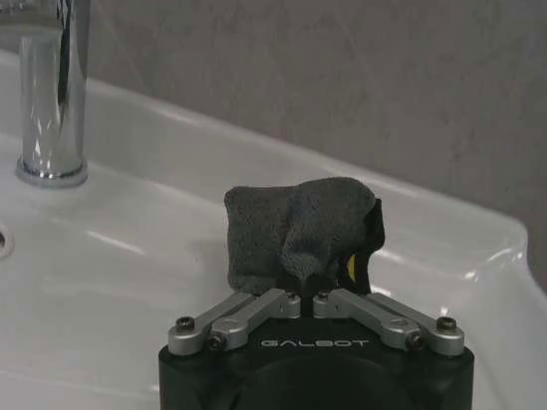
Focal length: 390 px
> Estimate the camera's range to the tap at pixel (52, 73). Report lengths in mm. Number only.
261
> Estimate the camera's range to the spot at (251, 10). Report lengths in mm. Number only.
306
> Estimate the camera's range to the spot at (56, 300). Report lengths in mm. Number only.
266
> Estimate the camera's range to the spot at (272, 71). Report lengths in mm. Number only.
324
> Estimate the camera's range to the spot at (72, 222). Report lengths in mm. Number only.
278
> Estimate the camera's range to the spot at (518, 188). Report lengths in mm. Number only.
346
